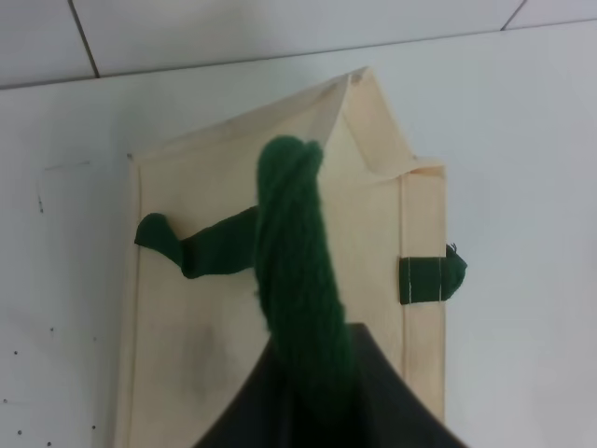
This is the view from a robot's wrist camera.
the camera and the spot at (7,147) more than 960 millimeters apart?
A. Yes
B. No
B
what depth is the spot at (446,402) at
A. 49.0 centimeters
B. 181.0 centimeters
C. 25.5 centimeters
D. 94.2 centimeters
A
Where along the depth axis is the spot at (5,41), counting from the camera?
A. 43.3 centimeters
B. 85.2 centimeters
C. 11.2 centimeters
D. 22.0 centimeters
A
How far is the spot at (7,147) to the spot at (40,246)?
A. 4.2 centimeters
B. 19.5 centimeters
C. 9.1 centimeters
C
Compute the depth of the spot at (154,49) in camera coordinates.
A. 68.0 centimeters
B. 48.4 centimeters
B
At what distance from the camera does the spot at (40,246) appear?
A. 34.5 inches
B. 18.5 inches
B
